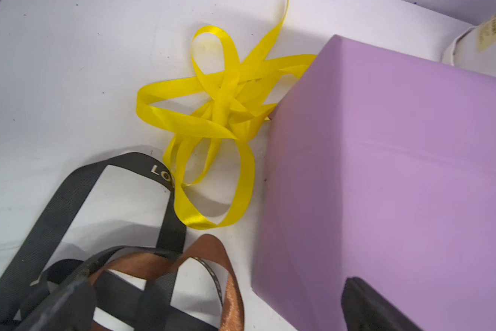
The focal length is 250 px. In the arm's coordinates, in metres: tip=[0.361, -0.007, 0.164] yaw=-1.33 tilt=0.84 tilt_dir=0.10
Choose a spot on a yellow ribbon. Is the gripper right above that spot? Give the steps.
Yellow ribbon: at (231, 117)
Going straight down, the gripper lands at: (198, 268)
Gap right in the image: about 0.031 m
Gap up in the image: about 0.140 m
Image right, in the arm's axes = (cos(yaw), sin(yaw)) = (cos(-1.33), sin(-1.33)) = (0.238, -0.971)
Image up, in the arm's axes = (-sin(yaw), cos(yaw)) = (0.971, 0.238)
Move = gap right * image right + gap up * image up = 0.031 * (0.238, -0.971) + 0.140 * (0.971, 0.238) = (0.143, 0.003) m
Target = tip + move = (0.361, -0.007) + (0.143, 0.003) = (0.504, -0.004) m
Distance to move = sqrt(0.143^2 + 0.003^2) = 0.143 m
Lined up (within 0.02 m)? 0.143 >= 0.02, so no
